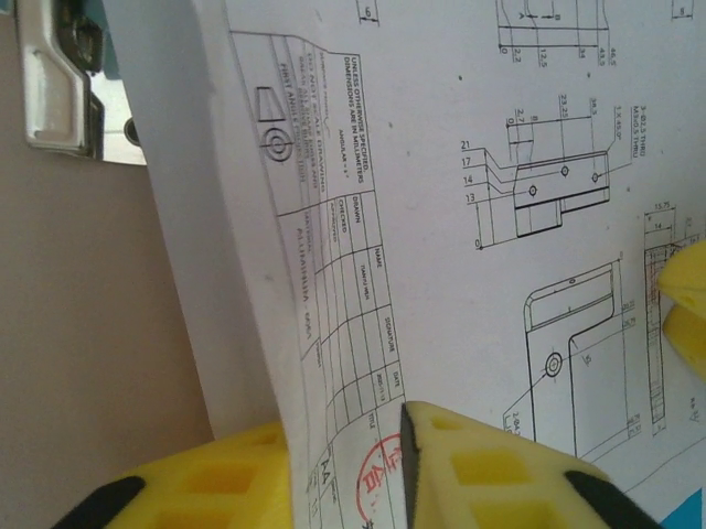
Estimate how far from the lens the spot at pixel [95, 34] is. A rough figure will do. Spell it out.
Answer: eight centimetres
From this vantage point, how far off is the spot at pixel [170, 19]? A rough figure will do. Spell it out.
Answer: eight centimetres
How far is the folder seen at [57, 94] located from the spot at pixel [586, 281]? A rough figure will do. Spell it out.
Answer: sixteen centimetres
For my depth test, please say which of the spot at pixel [583, 280] and the folder seen at [57, 94] is the farther object.
Answer: the spot at pixel [583, 280]
What depth would a depth sensor at the camera report for the spot at pixel [586, 281]? A rough figure will do. Spell it out.
Answer: fifteen centimetres
How much is the distance from the spot at pixel [95, 34] to the spot at pixel [175, 312]? A rough figure will do. Spell it out.
Answer: six centimetres
The spot at pixel [175, 312] and the spot at pixel [640, 63]: which is further from the camera?
Answer: the spot at pixel [640, 63]
Work out how far the spot at pixel [374, 375] is from the camera's viewpoint. A rough figure will do. Spell it out.
Answer: eleven centimetres
